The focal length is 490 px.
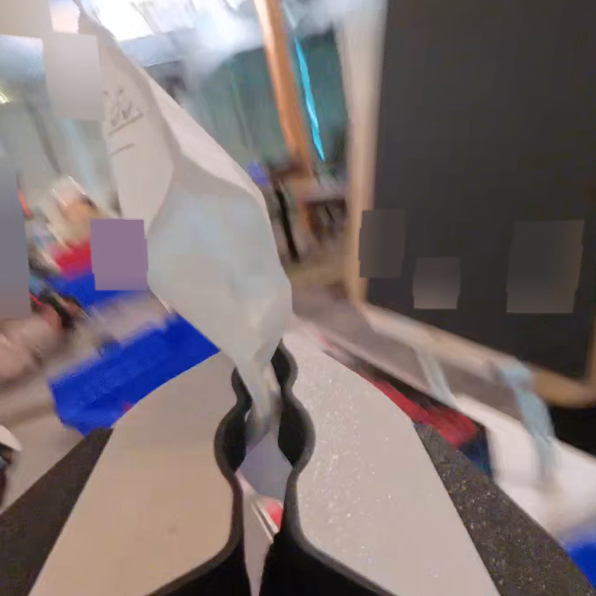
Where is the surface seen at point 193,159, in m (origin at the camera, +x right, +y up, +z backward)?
(-0.019, 0.023, -0.092)

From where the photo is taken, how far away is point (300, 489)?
0.076 metres

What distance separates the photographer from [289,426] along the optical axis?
0.101 meters

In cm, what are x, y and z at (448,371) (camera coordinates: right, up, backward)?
(30.0, -16.7, -99.5)

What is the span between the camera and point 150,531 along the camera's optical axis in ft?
0.221

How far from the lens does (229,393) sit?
0.331 feet

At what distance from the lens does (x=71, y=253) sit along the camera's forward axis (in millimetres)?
1756

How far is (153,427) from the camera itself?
0.090 m

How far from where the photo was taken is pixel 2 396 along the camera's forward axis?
999 millimetres

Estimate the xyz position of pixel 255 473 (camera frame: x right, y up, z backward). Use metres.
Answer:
(-0.055, -0.225, -0.569)

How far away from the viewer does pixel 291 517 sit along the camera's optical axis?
0.071 metres

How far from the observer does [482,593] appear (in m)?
0.061
